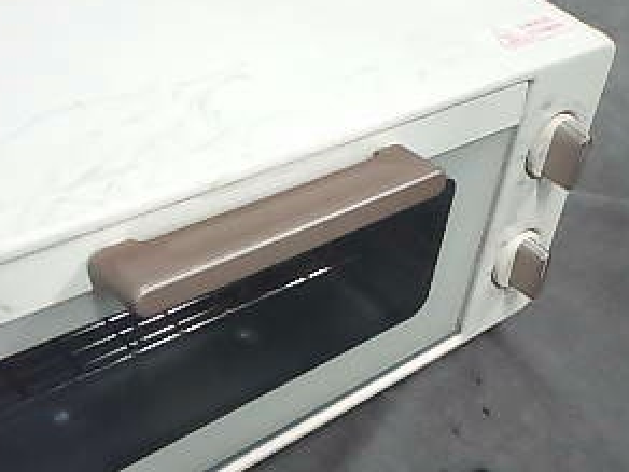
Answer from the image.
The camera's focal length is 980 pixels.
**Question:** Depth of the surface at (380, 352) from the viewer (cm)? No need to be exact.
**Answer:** 49cm.

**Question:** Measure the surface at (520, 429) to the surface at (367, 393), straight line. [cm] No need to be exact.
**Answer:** 9cm.

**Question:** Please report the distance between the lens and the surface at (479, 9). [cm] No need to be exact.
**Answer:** 46cm.

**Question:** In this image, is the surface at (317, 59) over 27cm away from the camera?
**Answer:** Yes.

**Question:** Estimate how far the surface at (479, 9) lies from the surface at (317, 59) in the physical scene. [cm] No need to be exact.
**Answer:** 10cm.

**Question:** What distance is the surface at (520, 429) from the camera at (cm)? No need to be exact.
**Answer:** 53cm.

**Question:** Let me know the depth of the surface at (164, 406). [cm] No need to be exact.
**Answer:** 40cm.

